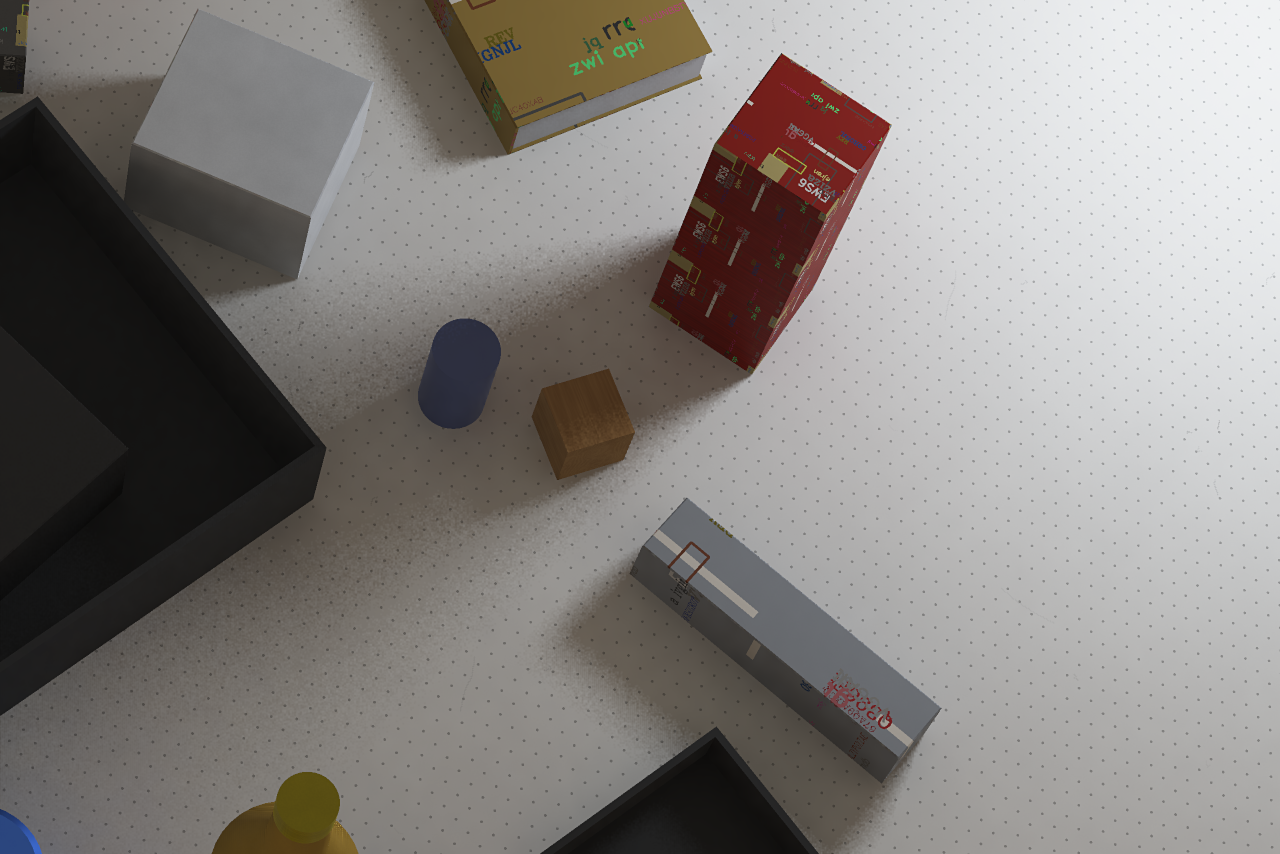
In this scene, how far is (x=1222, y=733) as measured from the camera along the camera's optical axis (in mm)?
2481

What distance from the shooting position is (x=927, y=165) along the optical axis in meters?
2.593

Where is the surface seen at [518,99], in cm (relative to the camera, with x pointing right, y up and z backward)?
(-7.0, 18.9, -252.5)

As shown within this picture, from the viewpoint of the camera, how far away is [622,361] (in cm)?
251.0

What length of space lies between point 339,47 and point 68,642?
42.1cm

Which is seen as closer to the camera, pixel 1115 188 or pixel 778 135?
pixel 778 135

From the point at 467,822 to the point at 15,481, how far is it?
12.07 inches

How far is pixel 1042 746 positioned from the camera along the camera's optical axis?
2.460 m

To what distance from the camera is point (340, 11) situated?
2.568m

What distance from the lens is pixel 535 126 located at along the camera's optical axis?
2536 mm

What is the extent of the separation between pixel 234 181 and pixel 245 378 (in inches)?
4.35

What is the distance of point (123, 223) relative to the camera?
242.2 cm

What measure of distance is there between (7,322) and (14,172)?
0.302 feet

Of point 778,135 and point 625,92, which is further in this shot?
point 625,92

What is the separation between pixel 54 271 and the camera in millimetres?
2470

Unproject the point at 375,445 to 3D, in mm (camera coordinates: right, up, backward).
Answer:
(-149, -10, -2464)
